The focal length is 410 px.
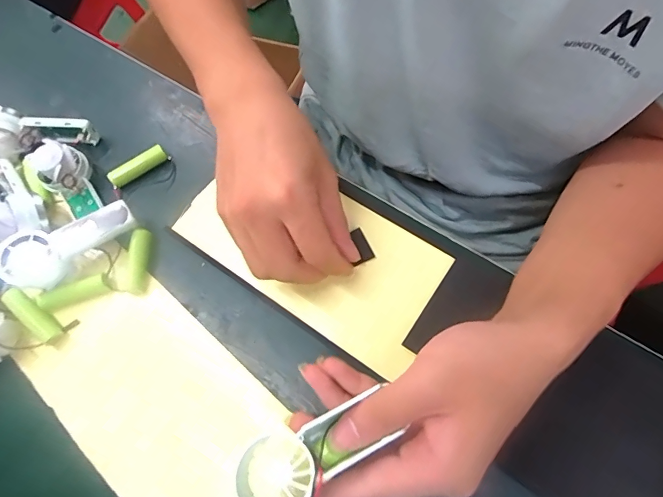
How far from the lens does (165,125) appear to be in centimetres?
37.6

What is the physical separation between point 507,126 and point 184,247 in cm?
26.3

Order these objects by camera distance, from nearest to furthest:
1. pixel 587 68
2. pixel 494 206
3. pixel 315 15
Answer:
1. pixel 587 68
2. pixel 315 15
3. pixel 494 206

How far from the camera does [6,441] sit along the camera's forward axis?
276 millimetres

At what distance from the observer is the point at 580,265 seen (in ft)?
0.768

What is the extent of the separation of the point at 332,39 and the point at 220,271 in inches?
7.33

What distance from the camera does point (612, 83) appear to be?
232mm

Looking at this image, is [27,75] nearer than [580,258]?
No

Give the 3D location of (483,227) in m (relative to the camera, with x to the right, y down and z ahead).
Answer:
(0.157, -0.021, 0.420)

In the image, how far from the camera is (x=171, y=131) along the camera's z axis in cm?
37.3

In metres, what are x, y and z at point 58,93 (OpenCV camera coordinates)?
(-0.269, -0.153, 0.407)

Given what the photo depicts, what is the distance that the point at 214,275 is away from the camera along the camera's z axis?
31.7cm

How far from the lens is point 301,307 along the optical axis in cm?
31.2

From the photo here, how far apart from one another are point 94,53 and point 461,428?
0.476m

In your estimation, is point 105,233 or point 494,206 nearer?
point 105,233

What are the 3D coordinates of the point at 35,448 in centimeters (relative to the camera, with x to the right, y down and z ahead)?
(-19.8, 13.4, 27.5)

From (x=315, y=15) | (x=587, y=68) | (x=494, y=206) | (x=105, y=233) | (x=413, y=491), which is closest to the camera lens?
(x=413, y=491)

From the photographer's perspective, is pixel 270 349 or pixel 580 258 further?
pixel 270 349

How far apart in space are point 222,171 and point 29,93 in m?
0.280

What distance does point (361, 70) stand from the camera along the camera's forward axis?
28.2 centimetres

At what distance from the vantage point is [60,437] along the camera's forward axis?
0.914 feet

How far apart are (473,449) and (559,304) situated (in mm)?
92

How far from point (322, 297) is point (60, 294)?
0.195 m
